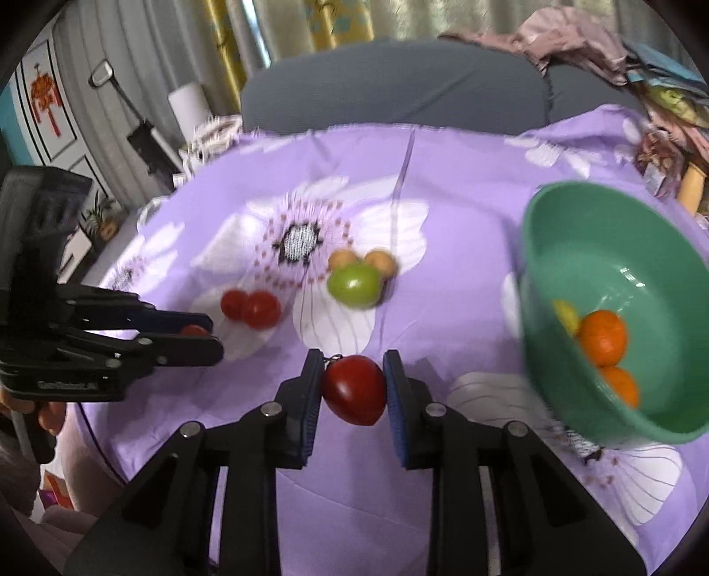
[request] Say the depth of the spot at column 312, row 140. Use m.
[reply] 0.456
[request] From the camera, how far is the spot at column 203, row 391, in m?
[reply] 0.178
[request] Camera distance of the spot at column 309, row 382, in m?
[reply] 0.096
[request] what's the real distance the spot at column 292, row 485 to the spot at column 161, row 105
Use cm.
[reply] 169.9
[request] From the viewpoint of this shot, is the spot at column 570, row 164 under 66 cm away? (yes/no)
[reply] Yes
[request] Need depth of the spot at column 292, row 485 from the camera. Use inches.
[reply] 4.9
